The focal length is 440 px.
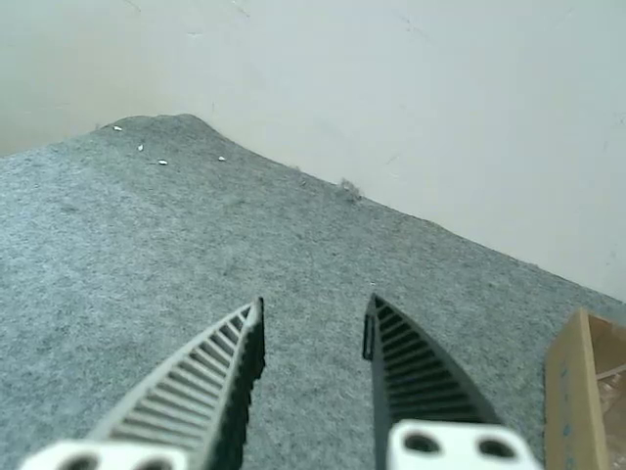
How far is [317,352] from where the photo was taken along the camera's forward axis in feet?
1.150

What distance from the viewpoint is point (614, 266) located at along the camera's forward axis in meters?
0.485

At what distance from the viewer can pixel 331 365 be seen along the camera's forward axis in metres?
0.343

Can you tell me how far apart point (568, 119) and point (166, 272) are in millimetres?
415

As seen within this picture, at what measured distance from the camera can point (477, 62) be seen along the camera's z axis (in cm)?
46.1

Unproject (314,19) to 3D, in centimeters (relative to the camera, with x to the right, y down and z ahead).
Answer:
(0.4, -25.3, 51.2)

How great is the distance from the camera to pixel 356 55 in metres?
0.510

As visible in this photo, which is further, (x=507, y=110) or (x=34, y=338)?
(x=507, y=110)

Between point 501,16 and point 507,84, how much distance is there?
0.216 ft

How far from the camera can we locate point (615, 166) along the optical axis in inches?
17.40

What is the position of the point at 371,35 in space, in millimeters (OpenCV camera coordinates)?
(67, -224, 491)

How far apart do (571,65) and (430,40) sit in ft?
0.453

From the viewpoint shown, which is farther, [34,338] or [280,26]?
[280,26]

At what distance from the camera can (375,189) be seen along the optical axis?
22.85 inches

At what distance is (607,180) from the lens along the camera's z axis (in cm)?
45.1

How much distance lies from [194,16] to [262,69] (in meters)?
0.112
